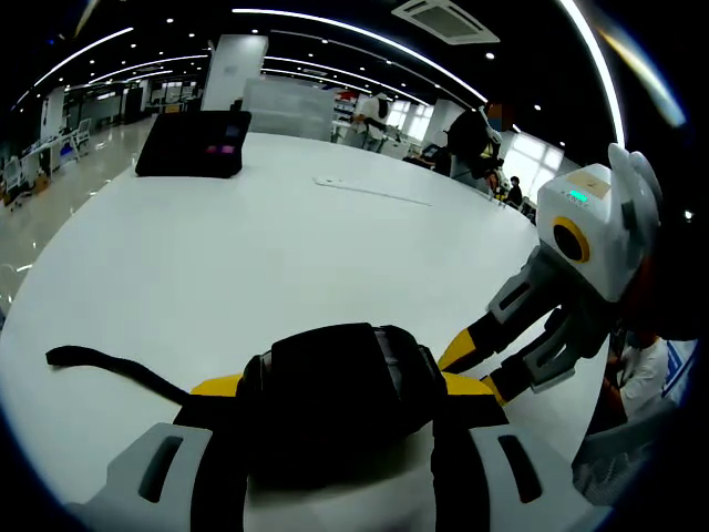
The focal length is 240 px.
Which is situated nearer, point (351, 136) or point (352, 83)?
point (351, 136)

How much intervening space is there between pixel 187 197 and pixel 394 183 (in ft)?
1.756

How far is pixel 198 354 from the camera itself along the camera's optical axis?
13.0cm

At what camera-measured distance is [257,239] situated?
24.9 cm

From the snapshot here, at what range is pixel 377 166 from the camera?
762 mm

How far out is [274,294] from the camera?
0.641 ft

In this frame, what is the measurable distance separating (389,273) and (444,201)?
519 mm

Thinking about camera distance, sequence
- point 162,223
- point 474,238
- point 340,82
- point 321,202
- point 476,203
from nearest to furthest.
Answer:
point 162,223, point 321,202, point 474,238, point 476,203, point 340,82

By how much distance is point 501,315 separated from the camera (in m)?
0.138

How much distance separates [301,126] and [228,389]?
113.5 centimetres

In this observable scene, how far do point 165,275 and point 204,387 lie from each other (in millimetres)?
147

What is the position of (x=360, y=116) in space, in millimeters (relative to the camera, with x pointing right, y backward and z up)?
(141, -2588, 1995)

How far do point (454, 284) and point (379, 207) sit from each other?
0.212 metres

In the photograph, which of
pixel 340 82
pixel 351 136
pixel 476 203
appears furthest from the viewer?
pixel 340 82

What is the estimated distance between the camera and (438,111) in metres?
5.195

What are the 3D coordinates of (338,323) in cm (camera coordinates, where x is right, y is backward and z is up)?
(-0.9, -19.2, -4.4)

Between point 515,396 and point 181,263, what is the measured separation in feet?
0.964

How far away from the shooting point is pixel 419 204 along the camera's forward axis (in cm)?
53.5

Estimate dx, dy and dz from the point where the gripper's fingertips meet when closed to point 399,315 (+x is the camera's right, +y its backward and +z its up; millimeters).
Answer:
(44, -104, 15)

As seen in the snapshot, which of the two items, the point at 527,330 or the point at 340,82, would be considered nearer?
the point at 527,330

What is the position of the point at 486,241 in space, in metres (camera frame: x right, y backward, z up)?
(0.337, -0.503, 0.071)

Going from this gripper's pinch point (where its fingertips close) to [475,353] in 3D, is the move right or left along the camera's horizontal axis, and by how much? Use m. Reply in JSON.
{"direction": "right", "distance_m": 0.086}

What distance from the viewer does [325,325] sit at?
0.612 feet

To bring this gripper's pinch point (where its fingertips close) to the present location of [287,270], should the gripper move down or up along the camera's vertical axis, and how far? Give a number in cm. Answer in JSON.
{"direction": "up", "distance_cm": 5.8}

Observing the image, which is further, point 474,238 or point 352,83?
point 352,83

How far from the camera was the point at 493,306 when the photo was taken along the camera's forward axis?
5.80 inches

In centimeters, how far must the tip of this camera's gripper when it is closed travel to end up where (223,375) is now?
8.7
